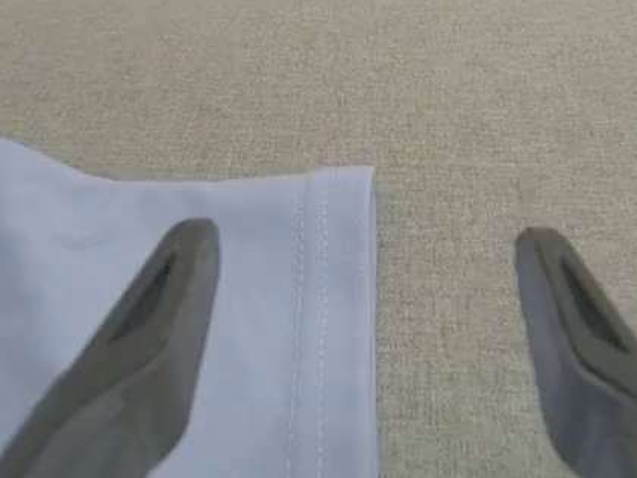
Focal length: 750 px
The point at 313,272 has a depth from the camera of 0.200 metres.
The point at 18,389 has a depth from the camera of 0.181 metres.
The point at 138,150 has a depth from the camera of 0.238 metres.
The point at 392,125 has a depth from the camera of 0.243 metres.
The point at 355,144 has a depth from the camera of 0.236 metres.
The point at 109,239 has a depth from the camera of 0.211 metres.
